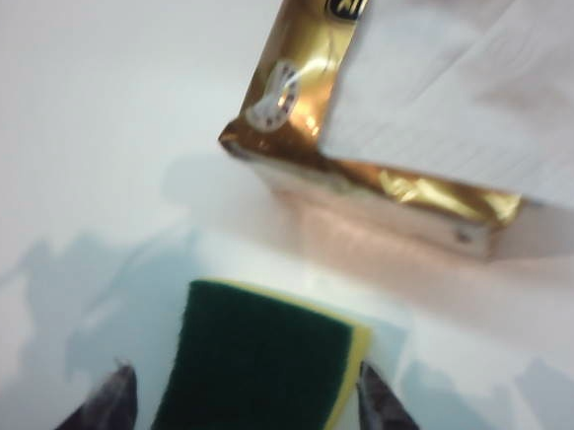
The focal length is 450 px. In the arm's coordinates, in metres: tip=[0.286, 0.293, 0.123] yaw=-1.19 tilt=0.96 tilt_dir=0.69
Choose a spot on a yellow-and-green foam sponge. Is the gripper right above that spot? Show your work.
Yellow-and-green foam sponge: pixel (261, 361)
Spot straight below the gripper: (338, 363)
Offset right in the image ≈ -0.028 m
Offset up in the image ≈ 0.000 m
Image right, in the arm's axes = (cos(yaw), sin(yaw)) = (cos(-1.19), sin(-1.19)) = (0.372, -0.928)
Image up, in the arm's axes = (-sin(yaw), cos(yaw)) = (0.928, 0.372)
Move = offset right * image right + offset up * image up = -0.028 * (0.372, -0.928) + 0.000 * (0.928, 0.372) = (-0.010, 0.026) m
Target = tip + move = (0.286, 0.293) + (-0.010, 0.026) = (0.276, 0.319) m
Length of the move = sqrt((-0.010)^2 + 0.026^2) = 0.028 m
Lined up (within 0.02 m)? 0.028 >= 0.02, so no
